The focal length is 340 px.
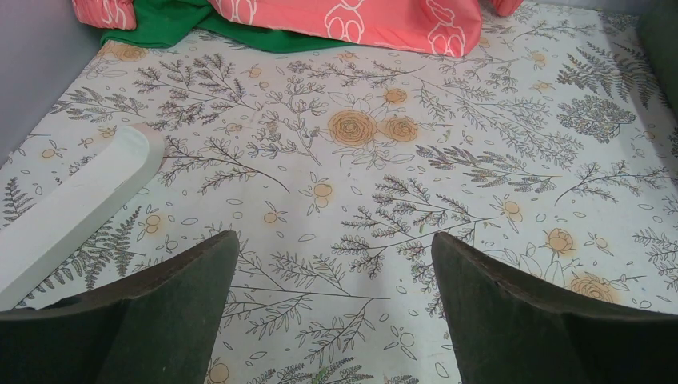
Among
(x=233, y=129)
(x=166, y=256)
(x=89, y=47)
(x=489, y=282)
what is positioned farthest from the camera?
(x=89, y=47)

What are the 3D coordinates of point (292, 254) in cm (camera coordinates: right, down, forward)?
(-3.1, 3.8, 22.2)

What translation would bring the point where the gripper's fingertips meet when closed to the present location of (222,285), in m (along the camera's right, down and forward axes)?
(-0.043, 0.016, -0.018)

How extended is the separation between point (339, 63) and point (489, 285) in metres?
0.282

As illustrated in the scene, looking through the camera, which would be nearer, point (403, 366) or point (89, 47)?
point (403, 366)

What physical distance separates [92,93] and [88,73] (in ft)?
0.091

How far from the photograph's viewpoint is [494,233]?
240 millimetres

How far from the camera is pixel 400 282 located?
8.53 inches

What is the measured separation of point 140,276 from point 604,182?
0.322m

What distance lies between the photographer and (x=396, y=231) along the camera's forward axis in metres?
0.236

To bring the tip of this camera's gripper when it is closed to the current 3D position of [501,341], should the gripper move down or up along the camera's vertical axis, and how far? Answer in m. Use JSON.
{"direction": "down", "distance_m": 0.019}

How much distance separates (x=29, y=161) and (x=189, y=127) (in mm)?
112

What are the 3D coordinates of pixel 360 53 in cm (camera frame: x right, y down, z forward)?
(2.0, -14.1, 34.0)

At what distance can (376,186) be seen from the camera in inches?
10.03

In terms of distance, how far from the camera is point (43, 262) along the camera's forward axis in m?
0.199

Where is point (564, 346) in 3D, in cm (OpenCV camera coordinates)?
(4.2, 2.8, 6.4)

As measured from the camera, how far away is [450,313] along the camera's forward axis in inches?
5.05

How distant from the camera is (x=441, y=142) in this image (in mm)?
283

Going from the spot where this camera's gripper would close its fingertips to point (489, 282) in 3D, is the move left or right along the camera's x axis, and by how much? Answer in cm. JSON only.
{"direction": "right", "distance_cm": 4.4}

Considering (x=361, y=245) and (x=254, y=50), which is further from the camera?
(x=254, y=50)

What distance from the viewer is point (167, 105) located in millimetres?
286

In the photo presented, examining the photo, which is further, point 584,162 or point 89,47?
point 89,47

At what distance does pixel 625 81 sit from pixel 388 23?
0.811 feet

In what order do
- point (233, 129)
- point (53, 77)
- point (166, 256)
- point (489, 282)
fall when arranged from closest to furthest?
point (489, 282)
point (166, 256)
point (233, 129)
point (53, 77)

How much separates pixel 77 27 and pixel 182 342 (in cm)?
37.2

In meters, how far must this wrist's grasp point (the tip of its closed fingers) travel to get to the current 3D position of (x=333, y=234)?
0.082

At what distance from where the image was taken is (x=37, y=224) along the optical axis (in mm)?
205
